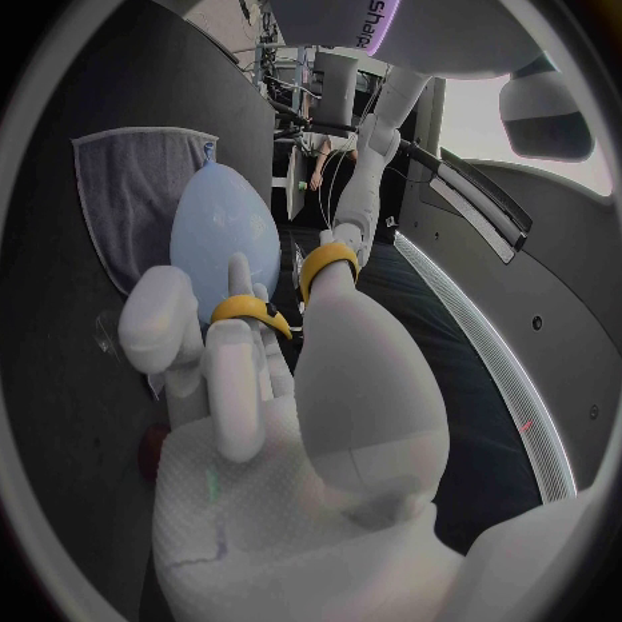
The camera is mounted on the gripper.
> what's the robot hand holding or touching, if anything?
looks like a light blue balloon
> How far does the camera sit from the balloon located at column 220, row 238 (m)? Just the number.
0.19
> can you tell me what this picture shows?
a fisheye view from a robot's wrist shows its pale hand near a light blue balloon, with a grey towel, another robot arm and some equipment around a dark workspace.
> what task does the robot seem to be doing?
handling a balloon
> the depth at pixel column 299, row 196 (m)? Just the number.
2.13
